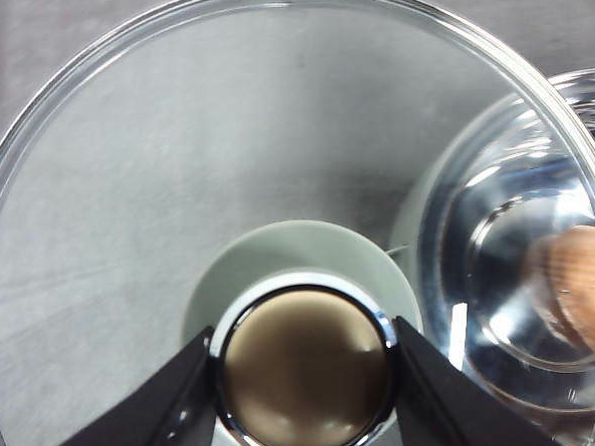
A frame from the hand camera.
d(pixel x=80, y=103, the potato seen at x=585, y=292): 47.4 centimeters.
pixel x=358, y=180 distance to camera: 41.9 centimeters.
Euclidean distance pixel x=301, y=74 to pixel x=215, y=13: 29.9 centimeters.
depth at the potato seen at x=585, y=292: 29.2 centimeters.
